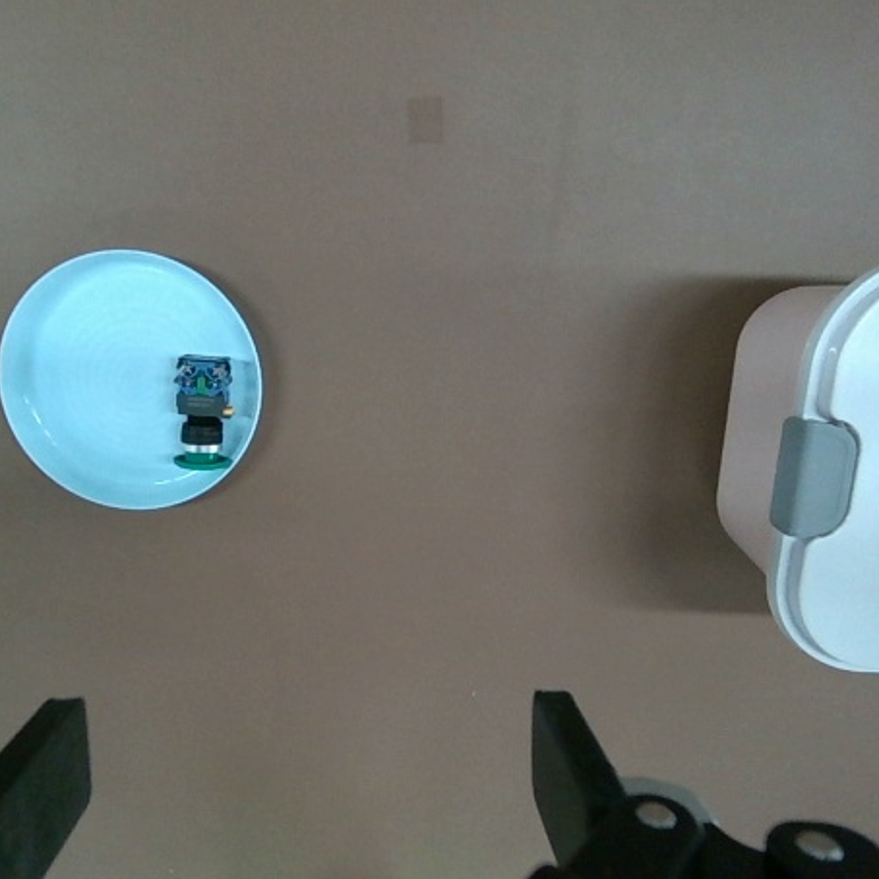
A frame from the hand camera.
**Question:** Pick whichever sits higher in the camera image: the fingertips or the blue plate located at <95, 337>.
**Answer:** the blue plate located at <95, 337>

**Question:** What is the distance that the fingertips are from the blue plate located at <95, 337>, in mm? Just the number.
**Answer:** 425

